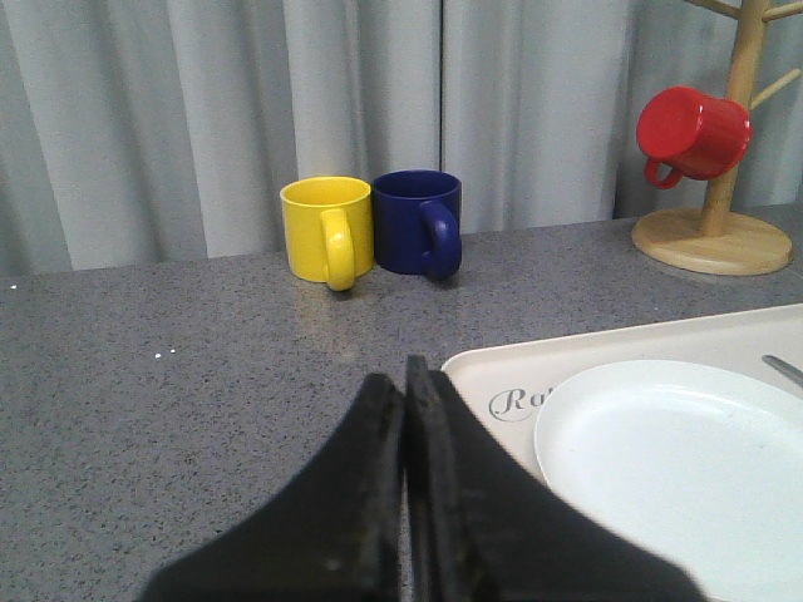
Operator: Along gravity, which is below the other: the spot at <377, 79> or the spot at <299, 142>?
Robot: the spot at <299, 142>
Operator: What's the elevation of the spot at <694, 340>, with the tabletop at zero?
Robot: 0mm
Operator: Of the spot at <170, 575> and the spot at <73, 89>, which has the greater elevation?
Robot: the spot at <170, 575>
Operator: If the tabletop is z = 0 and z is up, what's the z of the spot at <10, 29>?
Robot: 234mm
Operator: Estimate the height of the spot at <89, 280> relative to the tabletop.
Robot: 0mm
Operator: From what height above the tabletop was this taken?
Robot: 274mm
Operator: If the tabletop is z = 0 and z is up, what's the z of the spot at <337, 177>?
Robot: 79mm
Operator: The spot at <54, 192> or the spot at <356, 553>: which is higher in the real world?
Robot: the spot at <356, 553>
